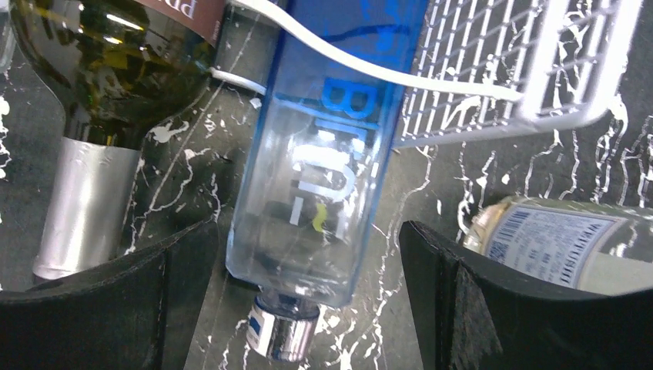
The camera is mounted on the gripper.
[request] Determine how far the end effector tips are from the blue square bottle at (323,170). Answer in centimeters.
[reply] 2.7 cm.
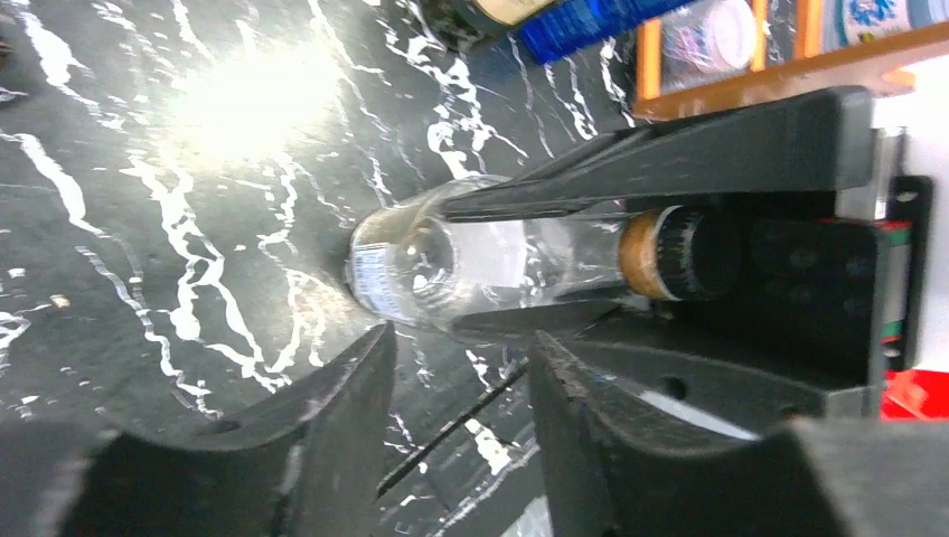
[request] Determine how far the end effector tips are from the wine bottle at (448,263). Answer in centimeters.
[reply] 5.0 cm.
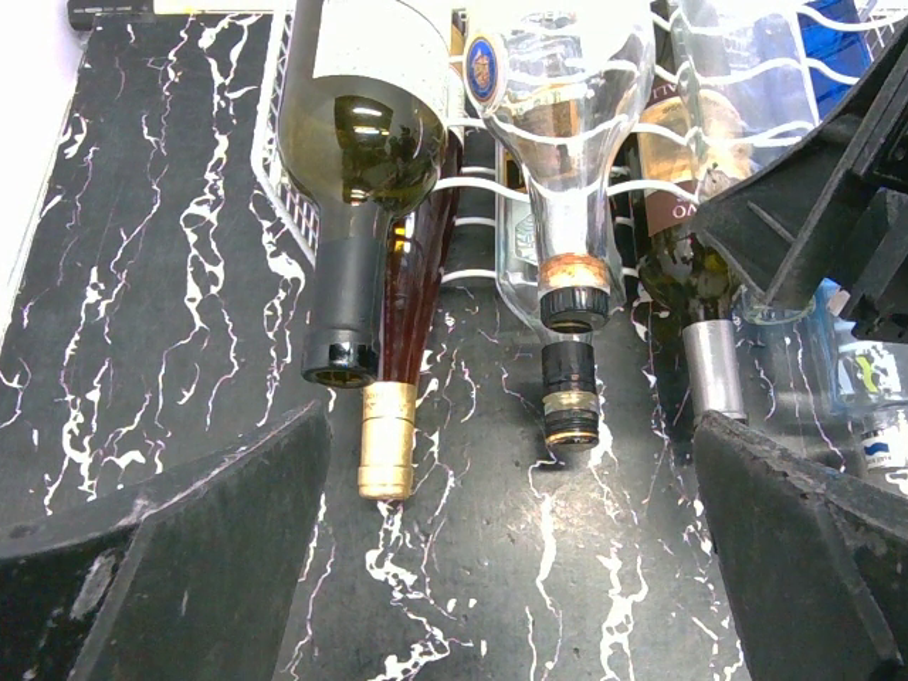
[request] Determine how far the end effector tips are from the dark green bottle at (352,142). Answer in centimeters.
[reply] 16.0 cm.
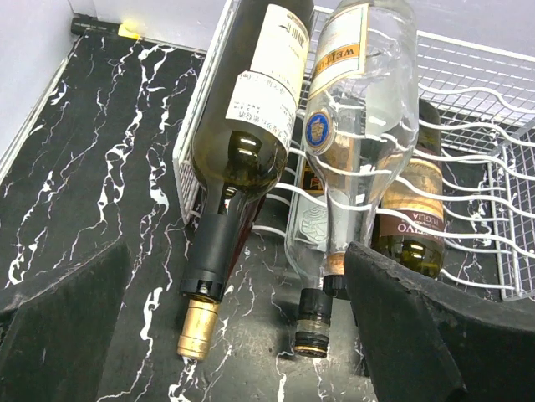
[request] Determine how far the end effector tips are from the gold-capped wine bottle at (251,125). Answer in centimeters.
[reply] 12.4 cm.
